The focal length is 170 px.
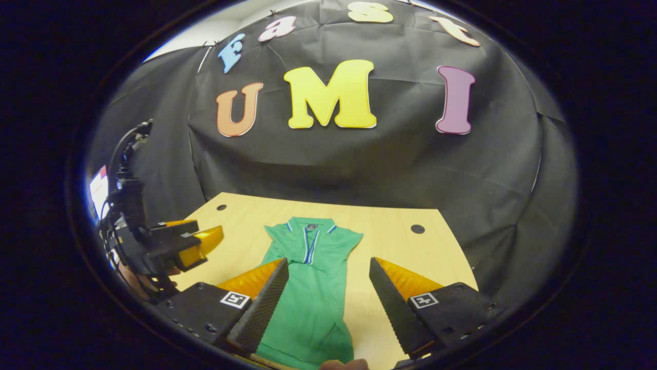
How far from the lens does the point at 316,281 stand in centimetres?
33.1

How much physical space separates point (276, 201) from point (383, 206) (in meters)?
0.473

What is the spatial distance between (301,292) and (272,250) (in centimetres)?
16.5

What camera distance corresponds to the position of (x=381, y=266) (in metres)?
0.123

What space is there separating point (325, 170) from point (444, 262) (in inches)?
22.46

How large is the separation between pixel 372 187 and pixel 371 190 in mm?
14

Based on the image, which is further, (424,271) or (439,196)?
(439,196)

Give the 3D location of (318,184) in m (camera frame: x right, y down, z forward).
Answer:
(-0.048, -0.023, 0.703)

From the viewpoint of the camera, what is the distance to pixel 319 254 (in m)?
0.413

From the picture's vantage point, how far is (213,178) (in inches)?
32.60

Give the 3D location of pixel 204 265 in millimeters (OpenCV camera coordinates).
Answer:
(-375, 258, 328)

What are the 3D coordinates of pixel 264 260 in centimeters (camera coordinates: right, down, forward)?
(-17.6, 21.6, 38.1)

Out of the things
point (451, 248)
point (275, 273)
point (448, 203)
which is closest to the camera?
point (275, 273)

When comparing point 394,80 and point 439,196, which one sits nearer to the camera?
point 394,80

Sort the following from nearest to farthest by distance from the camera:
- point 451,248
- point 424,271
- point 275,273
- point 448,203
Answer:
point 275,273 < point 424,271 < point 451,248 < point 448,203

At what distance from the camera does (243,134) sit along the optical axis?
0.649 metres

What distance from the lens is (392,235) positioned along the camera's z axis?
48.8cm

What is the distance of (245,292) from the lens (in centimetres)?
7.7

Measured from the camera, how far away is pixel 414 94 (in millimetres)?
398

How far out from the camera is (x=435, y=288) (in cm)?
7.3

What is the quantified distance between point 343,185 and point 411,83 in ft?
1.725

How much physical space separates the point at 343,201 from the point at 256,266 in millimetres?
470
